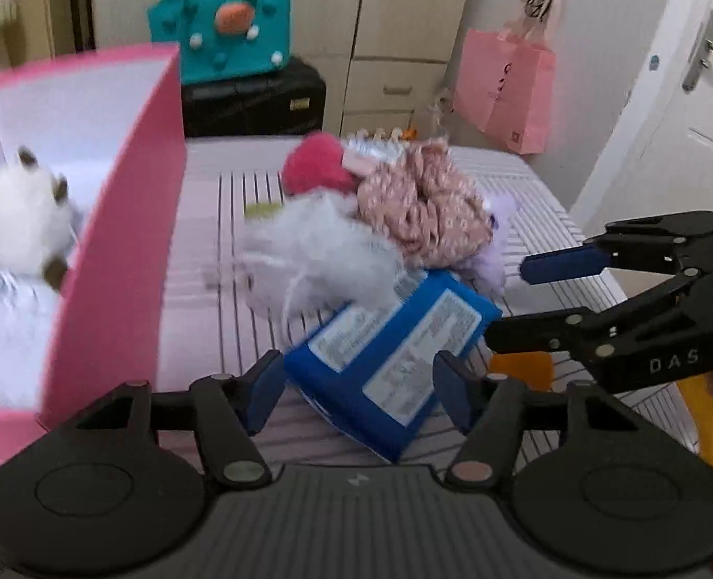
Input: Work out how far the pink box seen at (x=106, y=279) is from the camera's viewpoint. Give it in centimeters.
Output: 12.7
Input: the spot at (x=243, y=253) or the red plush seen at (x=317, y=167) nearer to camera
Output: spot at (x=243, y=253)
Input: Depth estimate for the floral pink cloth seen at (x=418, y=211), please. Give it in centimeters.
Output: 23.6
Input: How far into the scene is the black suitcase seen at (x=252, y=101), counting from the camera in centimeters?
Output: 75.5
